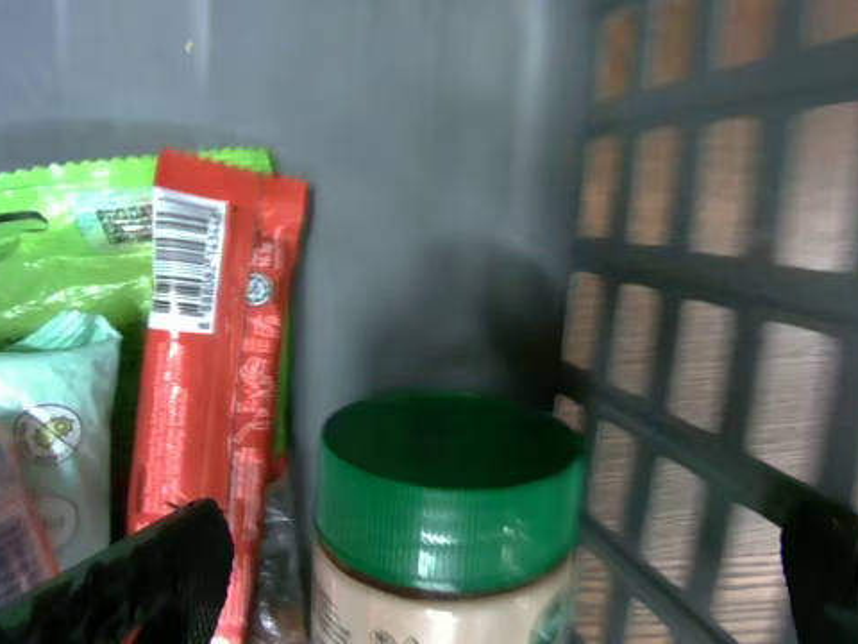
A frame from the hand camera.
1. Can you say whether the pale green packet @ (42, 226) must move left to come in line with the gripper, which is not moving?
No
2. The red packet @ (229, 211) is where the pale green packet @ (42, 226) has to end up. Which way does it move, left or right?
Right
